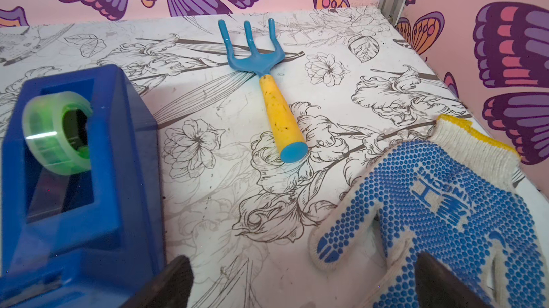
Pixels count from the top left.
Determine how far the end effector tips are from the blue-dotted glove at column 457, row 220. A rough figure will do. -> 143 millimeters
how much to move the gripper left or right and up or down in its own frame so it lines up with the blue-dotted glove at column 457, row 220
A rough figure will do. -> 118 millimeters right; 42 millimeters down
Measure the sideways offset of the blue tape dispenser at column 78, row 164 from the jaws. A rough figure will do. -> 132 millimeters left
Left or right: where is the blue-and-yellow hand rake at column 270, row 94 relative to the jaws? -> left
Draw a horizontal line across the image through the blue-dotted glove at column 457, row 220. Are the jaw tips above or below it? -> below
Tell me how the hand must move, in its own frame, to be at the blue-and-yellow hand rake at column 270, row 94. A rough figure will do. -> 34 millimeters left; 24 millimeters up; 160 millimeters forward
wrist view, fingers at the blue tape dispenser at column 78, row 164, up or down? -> up
